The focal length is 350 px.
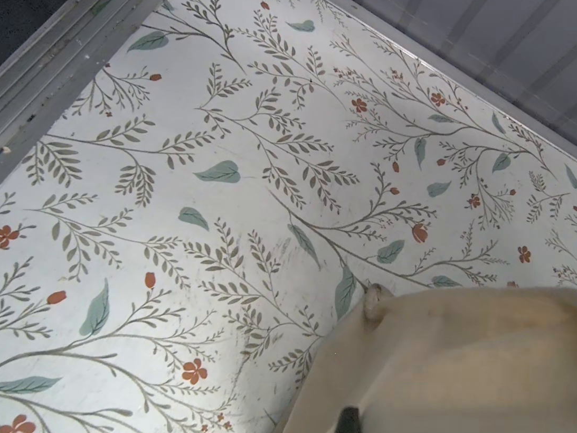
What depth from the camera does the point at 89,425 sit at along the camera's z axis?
0.232 m

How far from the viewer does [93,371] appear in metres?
0.241

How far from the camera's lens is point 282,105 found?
0.322 m

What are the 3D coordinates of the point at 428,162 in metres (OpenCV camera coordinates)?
(0.138, -0.050, 0.330)

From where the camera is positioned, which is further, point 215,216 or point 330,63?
point 330,63

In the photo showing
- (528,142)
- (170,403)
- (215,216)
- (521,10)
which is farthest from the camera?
(528,142)

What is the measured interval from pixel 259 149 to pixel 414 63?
0.655ft

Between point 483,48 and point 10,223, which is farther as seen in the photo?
point 483,48

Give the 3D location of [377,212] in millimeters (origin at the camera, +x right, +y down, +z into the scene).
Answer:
(80, -3, 304)

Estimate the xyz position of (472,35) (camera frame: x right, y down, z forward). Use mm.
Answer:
(204, -189, 365)

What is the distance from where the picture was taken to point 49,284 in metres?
0.254

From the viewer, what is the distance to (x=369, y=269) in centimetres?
28.7

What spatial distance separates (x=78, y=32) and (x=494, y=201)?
404 mm

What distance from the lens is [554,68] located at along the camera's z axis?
0.344m

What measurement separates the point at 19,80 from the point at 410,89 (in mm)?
336

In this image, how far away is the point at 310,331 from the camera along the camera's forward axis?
10.41 inches

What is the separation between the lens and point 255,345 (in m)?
0.256

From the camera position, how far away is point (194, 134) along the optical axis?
30.1 centimetres

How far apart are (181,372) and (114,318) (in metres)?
0.053

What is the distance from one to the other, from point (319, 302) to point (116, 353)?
13.2 centimetres

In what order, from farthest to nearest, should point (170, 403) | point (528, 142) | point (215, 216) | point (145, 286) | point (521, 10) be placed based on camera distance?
point (528, 142) → point (521, 10) → point (215, 216) → point (145, 286) → point (170, 403)

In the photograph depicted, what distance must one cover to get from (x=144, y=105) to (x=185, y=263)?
12.1 cm

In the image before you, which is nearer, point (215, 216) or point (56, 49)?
point (215, 216)
